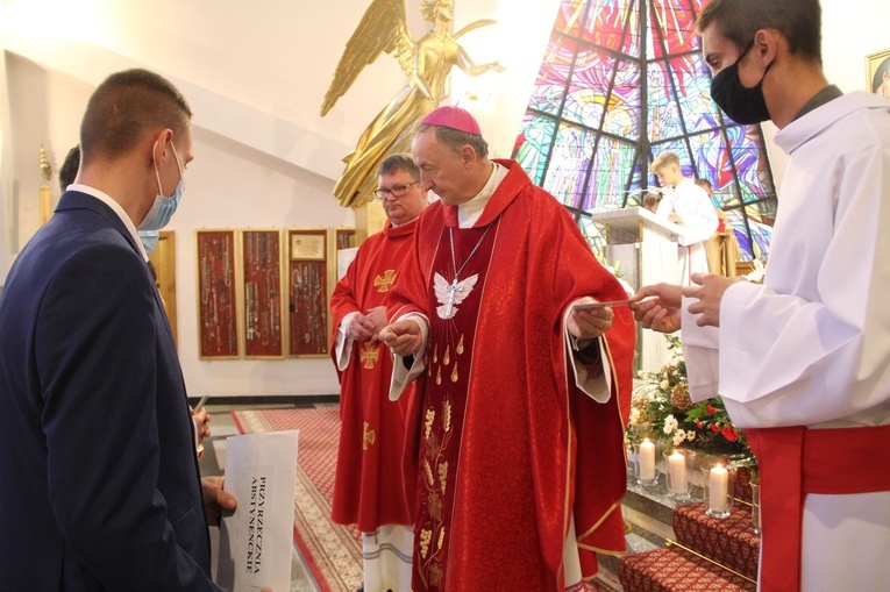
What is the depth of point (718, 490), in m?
3.500
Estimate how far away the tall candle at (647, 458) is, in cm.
420.3
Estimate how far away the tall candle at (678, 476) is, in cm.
393.8
